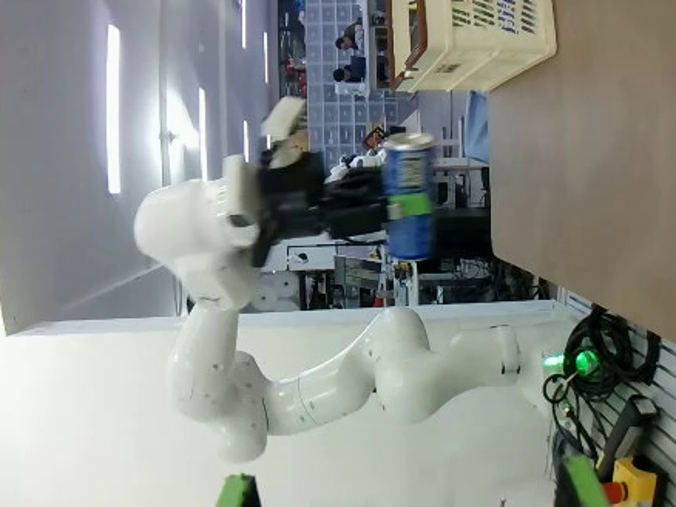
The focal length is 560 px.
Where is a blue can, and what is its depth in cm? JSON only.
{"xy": [408, 170], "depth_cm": 56.2}
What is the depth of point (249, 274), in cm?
66.0
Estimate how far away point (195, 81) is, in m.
4.309
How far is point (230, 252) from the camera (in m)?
0.613
